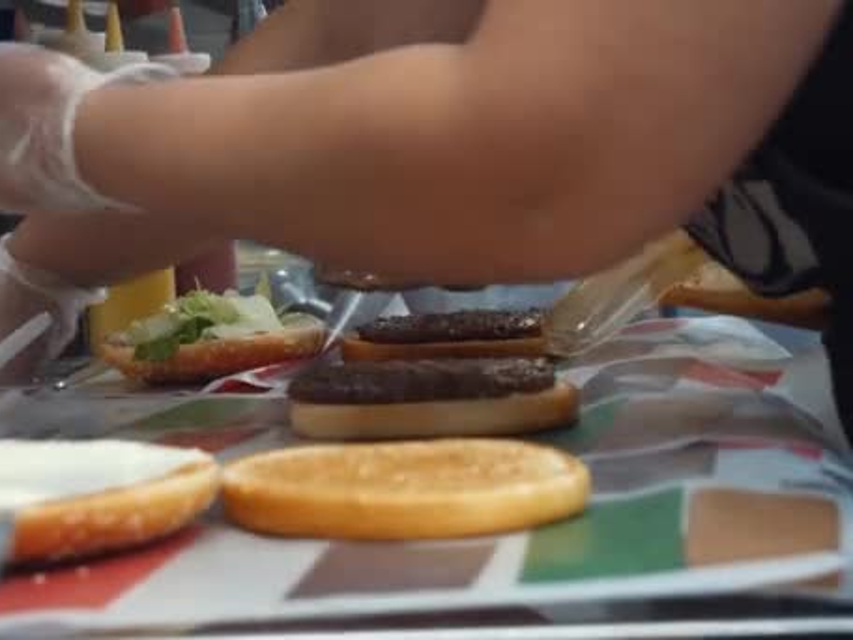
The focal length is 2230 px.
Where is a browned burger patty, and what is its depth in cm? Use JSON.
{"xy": [421, 380], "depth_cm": 85.7}
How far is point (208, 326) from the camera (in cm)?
111.6
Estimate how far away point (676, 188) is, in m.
0.70
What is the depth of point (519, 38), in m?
0.69
